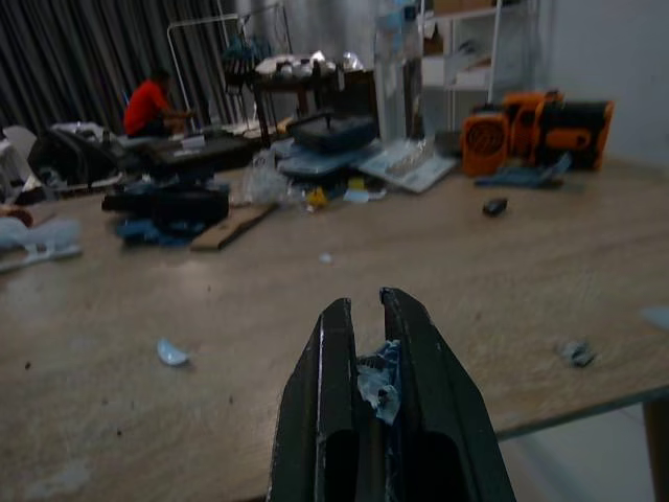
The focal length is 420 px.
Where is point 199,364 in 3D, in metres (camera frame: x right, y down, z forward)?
(-0.101, 0.091, 0.315)

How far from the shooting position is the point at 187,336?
0.350 metres

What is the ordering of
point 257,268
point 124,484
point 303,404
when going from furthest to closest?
point 257,268
point 124,484
point 303,404

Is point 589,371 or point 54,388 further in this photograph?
point 54,388

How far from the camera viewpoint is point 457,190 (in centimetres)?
58.2

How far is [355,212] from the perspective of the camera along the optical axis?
0.555m

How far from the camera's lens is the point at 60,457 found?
25.3cm

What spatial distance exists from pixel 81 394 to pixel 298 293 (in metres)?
0.185

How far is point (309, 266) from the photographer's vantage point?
435mm

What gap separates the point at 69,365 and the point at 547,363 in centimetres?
35.6

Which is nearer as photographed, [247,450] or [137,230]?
[247,450]

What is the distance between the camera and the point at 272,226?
0.547 m

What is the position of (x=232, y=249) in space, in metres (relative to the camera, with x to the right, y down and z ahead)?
(-0.120, 0.007, 0.499)

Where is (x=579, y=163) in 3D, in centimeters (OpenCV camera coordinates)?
(33.9, -11.0, 57.3)

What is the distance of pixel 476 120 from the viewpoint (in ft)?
1.875

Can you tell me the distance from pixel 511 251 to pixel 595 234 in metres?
0.090

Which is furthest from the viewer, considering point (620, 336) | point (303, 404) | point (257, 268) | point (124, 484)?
point (257, 268)

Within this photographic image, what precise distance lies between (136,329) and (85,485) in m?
0.154

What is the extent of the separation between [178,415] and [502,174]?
1.643 ft

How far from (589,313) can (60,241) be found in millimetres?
613

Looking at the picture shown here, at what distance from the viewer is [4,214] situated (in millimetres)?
626

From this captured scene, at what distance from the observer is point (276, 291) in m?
0.399

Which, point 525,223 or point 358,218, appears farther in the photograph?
point 358,218
